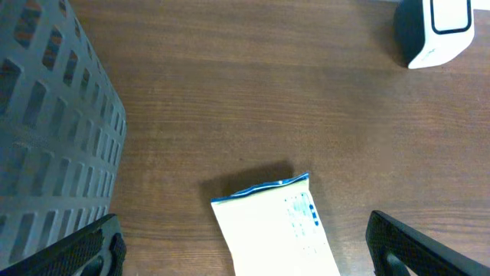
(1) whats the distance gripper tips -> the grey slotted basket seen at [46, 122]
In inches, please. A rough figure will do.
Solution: About 6 inches.
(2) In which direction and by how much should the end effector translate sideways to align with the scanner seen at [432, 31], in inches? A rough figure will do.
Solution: Right by 11 inches.
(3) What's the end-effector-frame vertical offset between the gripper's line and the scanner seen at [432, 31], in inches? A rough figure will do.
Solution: Up by 2 inches.
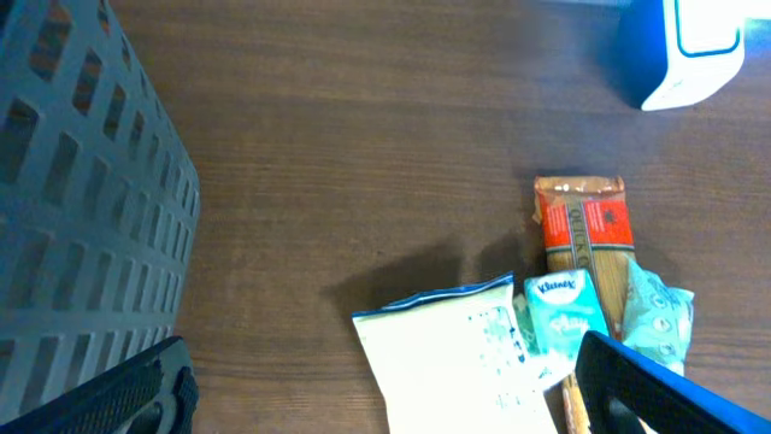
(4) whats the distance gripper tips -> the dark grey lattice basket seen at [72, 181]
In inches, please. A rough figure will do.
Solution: About 6 inches.
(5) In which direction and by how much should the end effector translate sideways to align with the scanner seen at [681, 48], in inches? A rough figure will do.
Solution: Right by 11 inches.
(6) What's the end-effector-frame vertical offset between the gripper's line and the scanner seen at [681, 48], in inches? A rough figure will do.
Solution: Up by 2 inches.
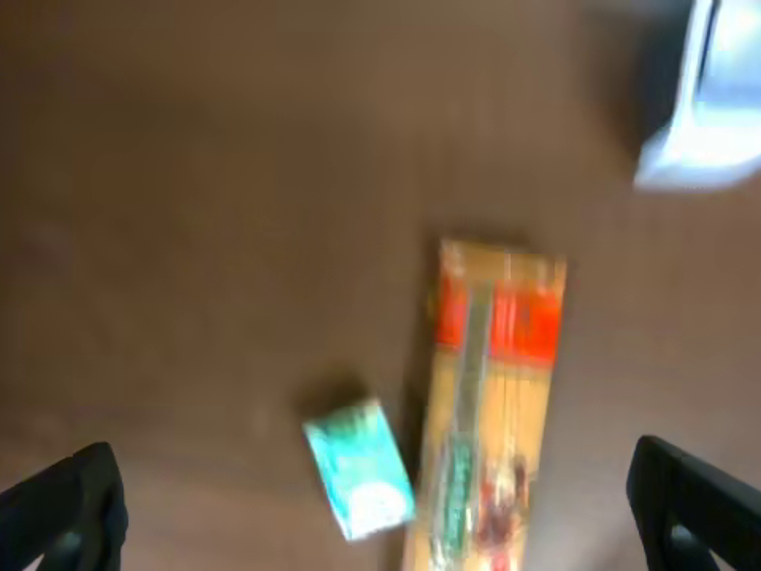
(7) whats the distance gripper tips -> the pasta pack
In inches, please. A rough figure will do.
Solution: About 10 inches.
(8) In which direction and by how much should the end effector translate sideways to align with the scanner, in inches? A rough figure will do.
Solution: Right by 9 inches.
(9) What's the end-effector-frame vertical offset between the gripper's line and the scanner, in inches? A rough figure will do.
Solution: Up by 2 inches.
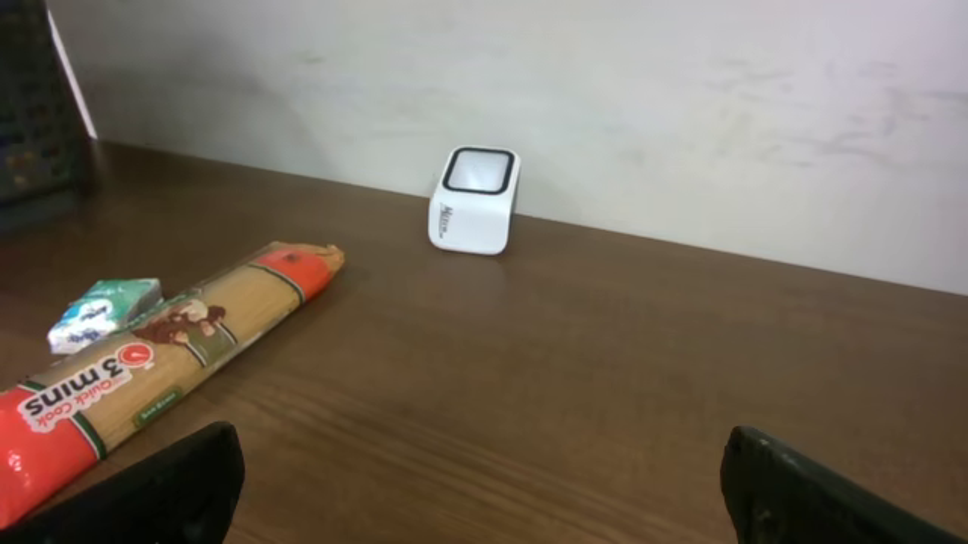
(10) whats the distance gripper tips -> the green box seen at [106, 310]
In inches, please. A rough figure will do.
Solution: About 16 inches.
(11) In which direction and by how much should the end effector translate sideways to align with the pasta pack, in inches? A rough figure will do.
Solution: Left by 8 inches.
